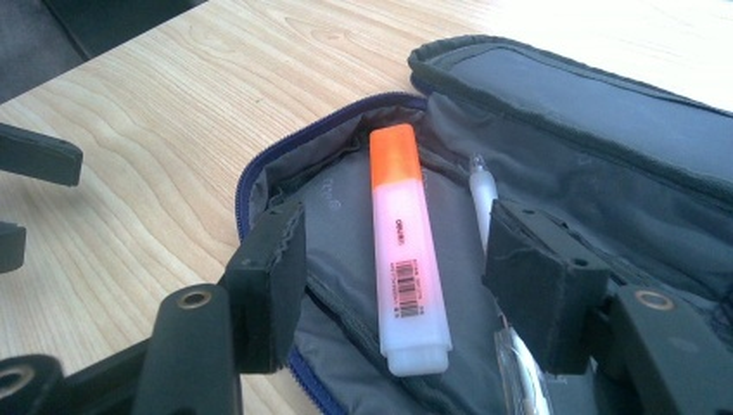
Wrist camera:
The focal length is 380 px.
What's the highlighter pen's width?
2.3cm
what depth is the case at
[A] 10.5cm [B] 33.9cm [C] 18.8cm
C
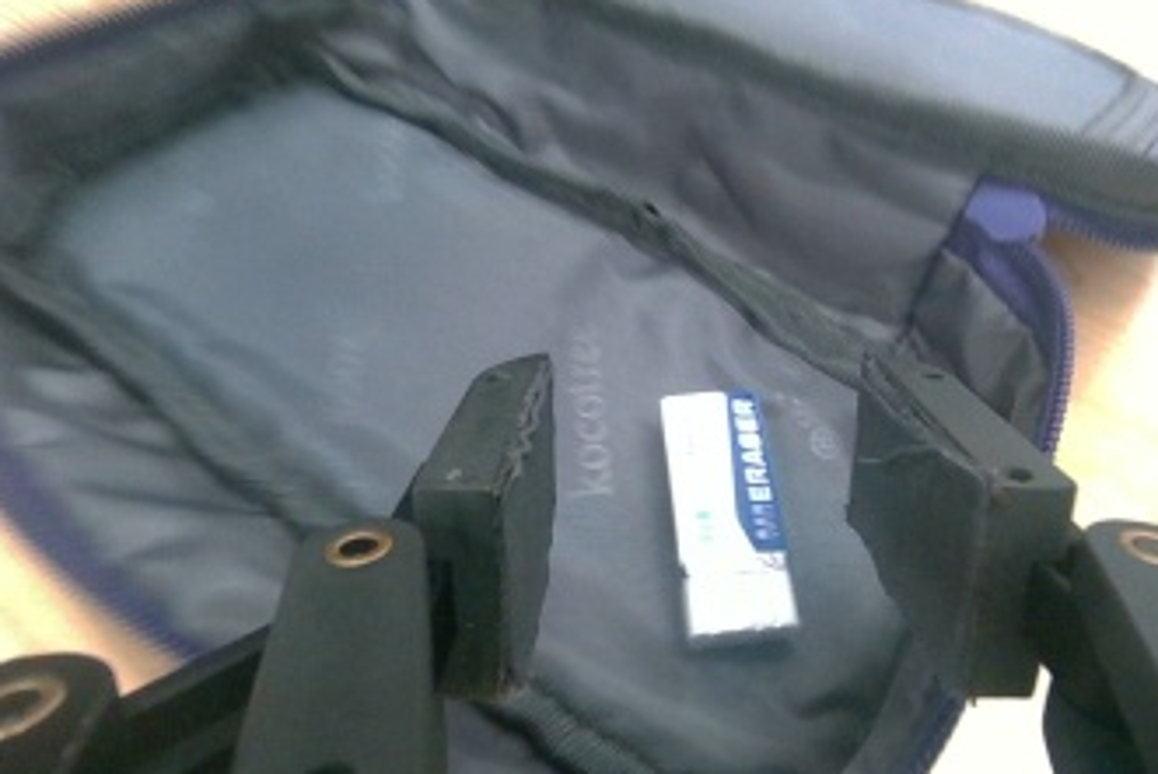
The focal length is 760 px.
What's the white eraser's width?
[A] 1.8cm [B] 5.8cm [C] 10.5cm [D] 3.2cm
A
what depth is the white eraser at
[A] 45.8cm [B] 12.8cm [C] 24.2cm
B
